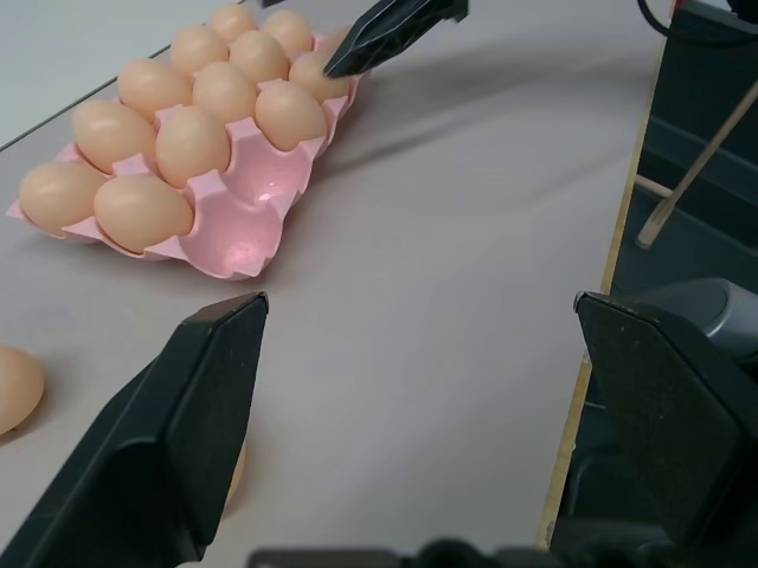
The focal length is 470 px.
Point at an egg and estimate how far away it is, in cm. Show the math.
Position in the image: (140, 212)
Opposite edges: (100, 226), (179, 193)
Apparent size = √((179 − 100)² + (226 − 193)²) = 86 px
Physical size ≈ 3.9 cm
Distance = focal length × physical size / apparent size = 470 × 3.9 / 86 = 21.3 cm
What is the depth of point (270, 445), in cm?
18.9
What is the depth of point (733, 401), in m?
0.06
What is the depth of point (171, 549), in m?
0.07
